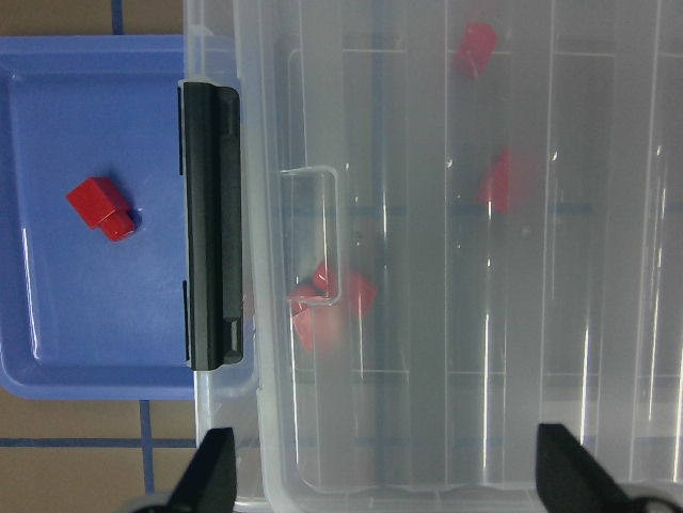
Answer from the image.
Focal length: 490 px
Q: Find the distance between the tray block near 102,208 and the camera. Answer in cm.
A: 44.4
Q: What is the true 3D distance from the handle near 212,223 to the tray block near 102,208? Answer in cm.
A: 19.8
Q: Under 71 cm from the camera, the handle near 212,223? Yes or no?
A: yes
Q: Tell me the distance between the camera and the spot at pixel 66,91. Answer in cm.
A: 45.6
Q: How far back from the lens is the spot at pixel 181,393? Answer in cm.
A: 47.8
